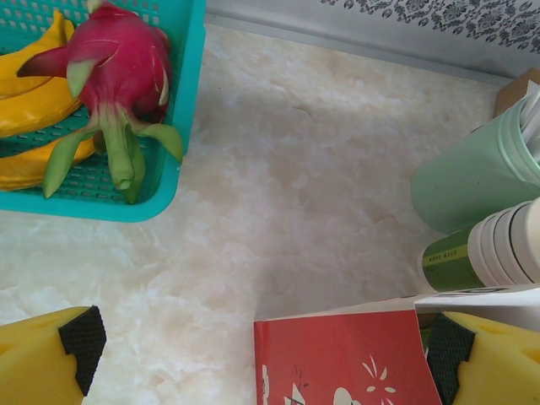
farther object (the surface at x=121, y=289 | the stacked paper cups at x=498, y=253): The surface at x=121, y=289
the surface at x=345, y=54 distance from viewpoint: 0.492m
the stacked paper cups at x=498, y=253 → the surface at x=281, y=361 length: 0.207m
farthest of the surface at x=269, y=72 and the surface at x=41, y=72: The surface at x=269, y=72
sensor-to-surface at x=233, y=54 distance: 0.449m
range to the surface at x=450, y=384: 0.086m
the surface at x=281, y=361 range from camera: 0.243m
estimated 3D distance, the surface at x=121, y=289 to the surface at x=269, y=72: 0.328m
